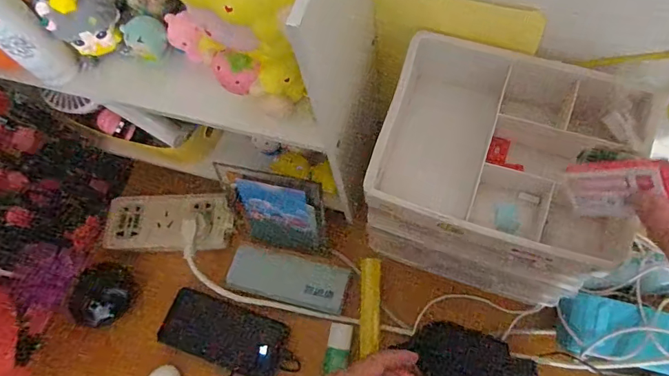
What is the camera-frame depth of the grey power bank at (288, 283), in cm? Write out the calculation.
Edges: (231, 262), (344, 293)
Physical size parallel to the image plane ≈ 15.6 cm
Size in the image = √((344 - 231)² + (293 - 262)²) = 117 px
Focal length ≈ 440 px
Distance = focal length × physical size / size in the image = 440 × 15.6 / 117 = 58.7 cm
